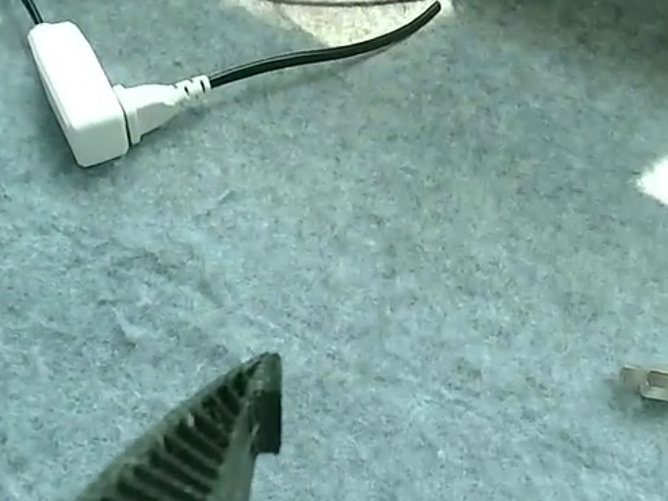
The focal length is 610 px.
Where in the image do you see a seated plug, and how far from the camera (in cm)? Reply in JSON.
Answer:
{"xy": [159, 104], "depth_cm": 23.8}

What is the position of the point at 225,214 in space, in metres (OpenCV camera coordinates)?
(-0.043, -0.014, 0.245)

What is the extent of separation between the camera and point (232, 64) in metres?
0.273

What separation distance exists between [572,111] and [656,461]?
16.0cm

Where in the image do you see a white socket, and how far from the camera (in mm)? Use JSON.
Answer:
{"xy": [79, 94], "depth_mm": 223}

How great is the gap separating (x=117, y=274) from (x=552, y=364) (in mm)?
173

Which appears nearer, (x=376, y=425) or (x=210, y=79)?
(x=376, y=425)

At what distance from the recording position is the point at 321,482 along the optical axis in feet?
0.697

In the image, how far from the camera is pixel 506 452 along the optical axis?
0.747 feet

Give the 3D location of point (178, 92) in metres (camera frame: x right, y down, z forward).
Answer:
(-0.062, -0.063, 0.243)

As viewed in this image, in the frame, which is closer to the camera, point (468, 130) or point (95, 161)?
point (95, 161)

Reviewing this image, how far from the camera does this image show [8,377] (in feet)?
0.683

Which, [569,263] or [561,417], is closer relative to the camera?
[561,417]

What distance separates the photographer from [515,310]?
9.88 inches

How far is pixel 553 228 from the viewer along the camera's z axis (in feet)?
0.885

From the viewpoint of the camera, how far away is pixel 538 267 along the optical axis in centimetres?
26.1

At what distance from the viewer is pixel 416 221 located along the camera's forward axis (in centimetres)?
25.9

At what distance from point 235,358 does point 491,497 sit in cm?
10.5

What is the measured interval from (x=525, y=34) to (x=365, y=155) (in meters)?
0.115
